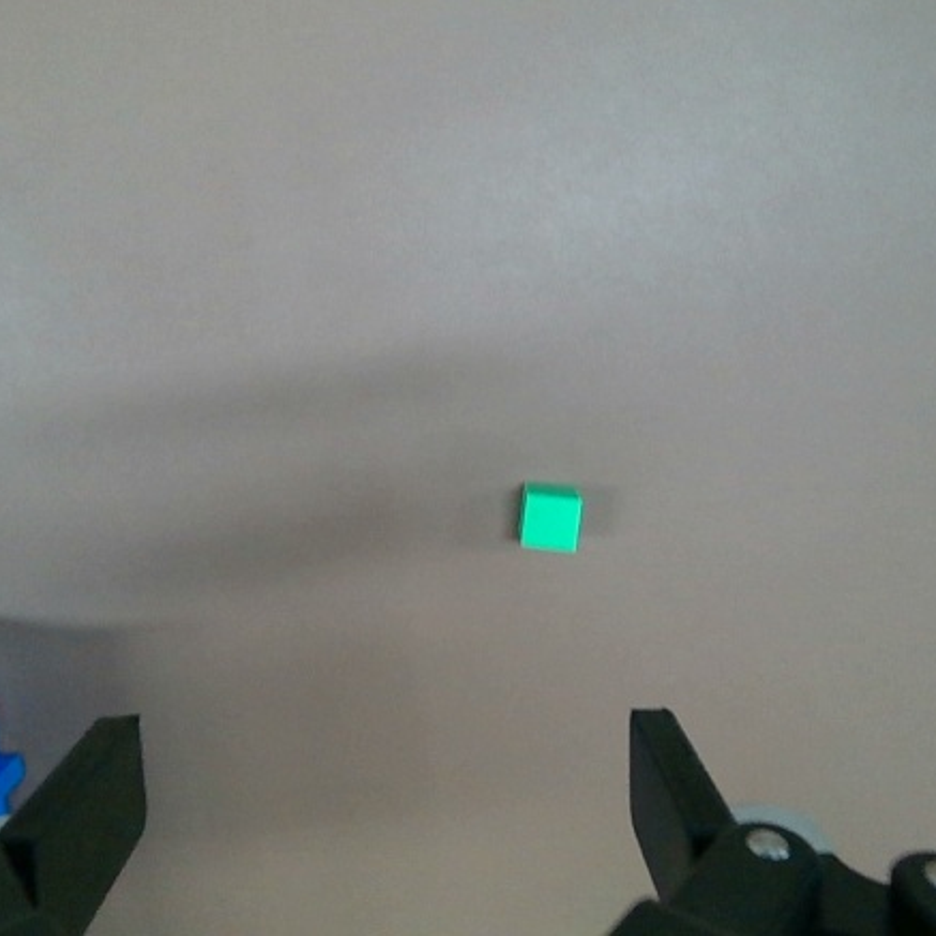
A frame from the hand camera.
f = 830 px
The bright green cube sits 15.2 inches from the gripper's fingertips.
